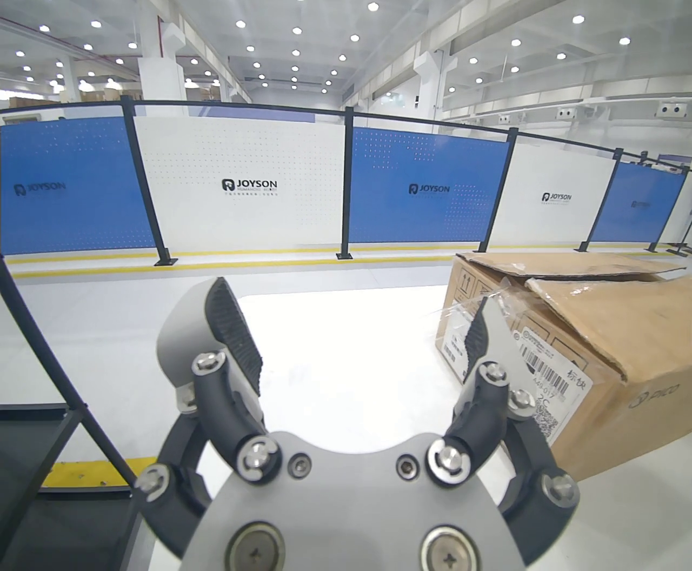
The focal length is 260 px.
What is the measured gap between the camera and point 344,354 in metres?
0.409

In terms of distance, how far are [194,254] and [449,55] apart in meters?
6.129

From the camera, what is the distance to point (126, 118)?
158.1cm

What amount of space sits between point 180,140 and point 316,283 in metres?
1.376

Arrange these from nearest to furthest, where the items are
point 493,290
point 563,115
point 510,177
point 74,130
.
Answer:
1. point 493,290
2. point 74,130
3. point 510,177
4. point 563,115

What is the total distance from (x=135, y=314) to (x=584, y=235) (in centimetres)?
406.9

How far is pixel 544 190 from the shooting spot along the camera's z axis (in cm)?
237.4

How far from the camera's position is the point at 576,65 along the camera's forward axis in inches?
184.06

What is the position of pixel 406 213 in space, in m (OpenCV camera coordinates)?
(0.503, -0.648, 2.305)

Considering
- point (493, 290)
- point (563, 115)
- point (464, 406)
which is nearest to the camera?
point (464, 406)

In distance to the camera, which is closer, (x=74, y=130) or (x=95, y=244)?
(x=74, y=130)

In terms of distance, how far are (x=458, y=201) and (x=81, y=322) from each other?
2.856m

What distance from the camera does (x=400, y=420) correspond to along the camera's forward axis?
31.0cm

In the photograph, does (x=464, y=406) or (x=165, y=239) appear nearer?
(x=464, y=406)

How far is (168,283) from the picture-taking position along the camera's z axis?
72.47 inches

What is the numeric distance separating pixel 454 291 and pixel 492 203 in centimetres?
248.1

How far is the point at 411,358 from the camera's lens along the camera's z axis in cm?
40.5

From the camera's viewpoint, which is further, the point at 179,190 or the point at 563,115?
the point at 563,115

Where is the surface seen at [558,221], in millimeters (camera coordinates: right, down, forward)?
(2128, -660, 2556)

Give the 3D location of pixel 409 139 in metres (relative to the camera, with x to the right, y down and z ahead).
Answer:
(0.469, -1.161, 2.017)

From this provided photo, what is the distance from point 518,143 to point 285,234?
2.153 meters

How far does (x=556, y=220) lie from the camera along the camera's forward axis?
2.547 metres

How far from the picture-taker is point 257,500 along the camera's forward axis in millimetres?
51
